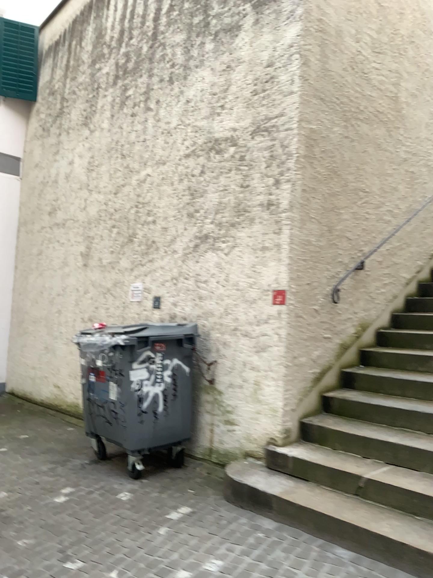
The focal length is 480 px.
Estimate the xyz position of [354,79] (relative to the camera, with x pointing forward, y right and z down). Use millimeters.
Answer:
(4590, 1294, -1971)

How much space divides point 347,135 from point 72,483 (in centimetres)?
397

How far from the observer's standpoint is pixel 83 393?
4.76 meters

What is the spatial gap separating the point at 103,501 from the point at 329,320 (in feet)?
7.85

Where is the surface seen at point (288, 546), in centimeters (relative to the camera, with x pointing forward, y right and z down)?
(293, 43, 157)

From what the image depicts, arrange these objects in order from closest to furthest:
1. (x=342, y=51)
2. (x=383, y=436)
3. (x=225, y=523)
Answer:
(x=225, y=523) < (x=383, y=436) < (x=342, y=51)

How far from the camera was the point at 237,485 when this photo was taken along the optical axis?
3711mm

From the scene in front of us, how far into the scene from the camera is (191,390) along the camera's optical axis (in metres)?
4.64

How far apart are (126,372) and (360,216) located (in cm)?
265

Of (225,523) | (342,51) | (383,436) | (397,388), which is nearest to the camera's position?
(225,523)

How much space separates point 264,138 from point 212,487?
3.00 meters

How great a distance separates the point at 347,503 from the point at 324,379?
1.29m

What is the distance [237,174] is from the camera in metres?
4.55

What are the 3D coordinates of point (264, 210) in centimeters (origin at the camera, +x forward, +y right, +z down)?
(423, 41, -67)

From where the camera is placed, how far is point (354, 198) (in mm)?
4629

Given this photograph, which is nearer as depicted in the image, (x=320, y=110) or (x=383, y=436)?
(x=383, y=436)

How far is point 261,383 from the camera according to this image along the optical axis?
4027 millimetres

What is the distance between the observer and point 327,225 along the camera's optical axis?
14.2ft

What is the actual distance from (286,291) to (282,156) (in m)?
1.16

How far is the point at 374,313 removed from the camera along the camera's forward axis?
491 cm

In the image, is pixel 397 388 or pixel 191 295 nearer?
pixel 397 388

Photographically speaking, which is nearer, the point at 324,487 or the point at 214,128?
the point at 324,487

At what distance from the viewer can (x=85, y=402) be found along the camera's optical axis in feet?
15.5
